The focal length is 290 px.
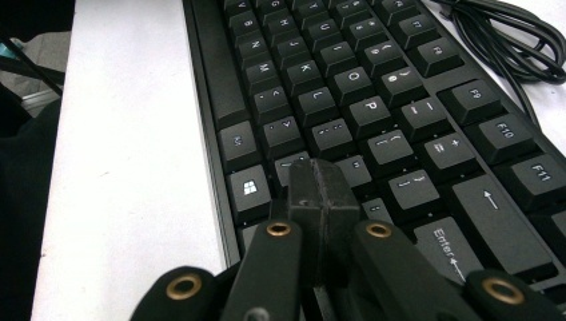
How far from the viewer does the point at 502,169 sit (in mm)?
103

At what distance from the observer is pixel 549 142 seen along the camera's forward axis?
105 millimetres

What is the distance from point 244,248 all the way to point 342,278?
0.129ft

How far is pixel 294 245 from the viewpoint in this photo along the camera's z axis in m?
0.06

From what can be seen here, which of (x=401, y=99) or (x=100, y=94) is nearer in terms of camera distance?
(x=401, y=99)

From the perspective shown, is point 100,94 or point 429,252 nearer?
point 429,252

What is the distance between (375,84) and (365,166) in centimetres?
4.3

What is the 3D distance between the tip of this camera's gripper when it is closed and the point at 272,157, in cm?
2.0

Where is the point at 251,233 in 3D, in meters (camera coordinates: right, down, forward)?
(-0.011, 0.026, 0.104)

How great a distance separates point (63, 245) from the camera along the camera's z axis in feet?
0.45

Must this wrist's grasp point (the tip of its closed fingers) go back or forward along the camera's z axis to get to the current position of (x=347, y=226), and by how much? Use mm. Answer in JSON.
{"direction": "back", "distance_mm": 43}

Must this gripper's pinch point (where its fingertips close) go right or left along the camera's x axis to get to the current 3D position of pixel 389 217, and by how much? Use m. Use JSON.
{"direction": "right", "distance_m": 0.029}

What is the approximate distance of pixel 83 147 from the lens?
0.17 meters

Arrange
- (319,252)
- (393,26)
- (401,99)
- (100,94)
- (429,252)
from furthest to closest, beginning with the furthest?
(100,94)
(393,26)
(401,99)
(429,252)
(319,252)

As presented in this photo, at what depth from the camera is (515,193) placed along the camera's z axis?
3.91 inches

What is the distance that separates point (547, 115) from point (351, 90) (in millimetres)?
90

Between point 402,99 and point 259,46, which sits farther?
point 259,46

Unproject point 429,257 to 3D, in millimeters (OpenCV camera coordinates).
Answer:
(47, 31, 93)

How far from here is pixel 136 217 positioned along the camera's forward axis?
0.456ft

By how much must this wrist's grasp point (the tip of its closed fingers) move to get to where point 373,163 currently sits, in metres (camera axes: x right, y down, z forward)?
(0.027, -0.007, 0.001)

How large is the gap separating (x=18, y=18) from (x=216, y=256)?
4.727 feet

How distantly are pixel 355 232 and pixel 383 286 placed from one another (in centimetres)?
1.5

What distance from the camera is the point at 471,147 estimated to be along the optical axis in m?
0.11

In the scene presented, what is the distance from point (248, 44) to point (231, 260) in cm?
11.2

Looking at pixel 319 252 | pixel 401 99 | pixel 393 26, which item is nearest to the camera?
pixel 319 252

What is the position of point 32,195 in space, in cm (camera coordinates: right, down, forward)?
(-16.4, 2.3, 19.0)

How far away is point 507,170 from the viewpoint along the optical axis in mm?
101
